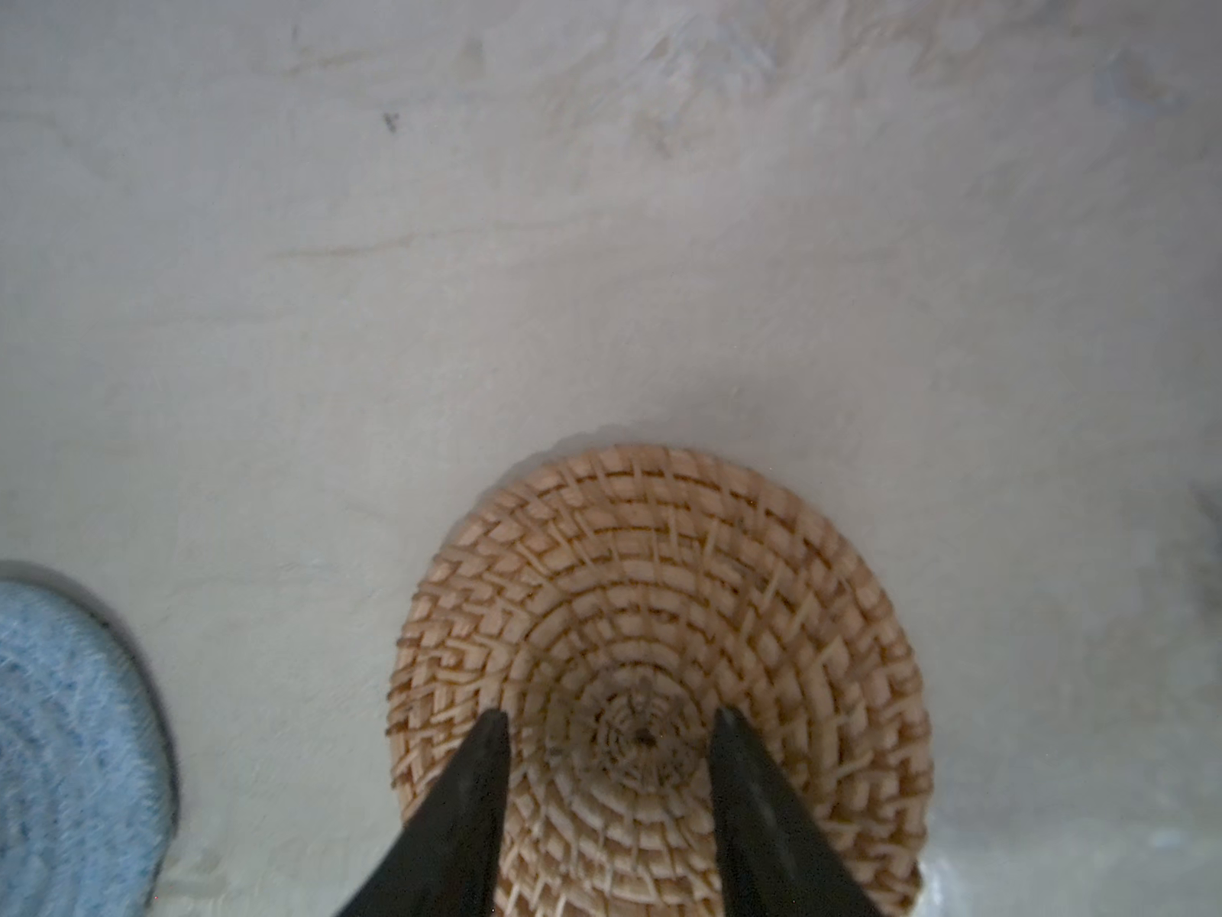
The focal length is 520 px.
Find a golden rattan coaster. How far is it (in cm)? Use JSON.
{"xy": [677, 604], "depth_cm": 9.8}
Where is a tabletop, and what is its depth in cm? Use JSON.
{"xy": [599, 238], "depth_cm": 11.1}
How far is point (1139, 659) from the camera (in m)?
0.090
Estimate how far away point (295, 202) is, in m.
0.125
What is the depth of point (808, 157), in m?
0.104
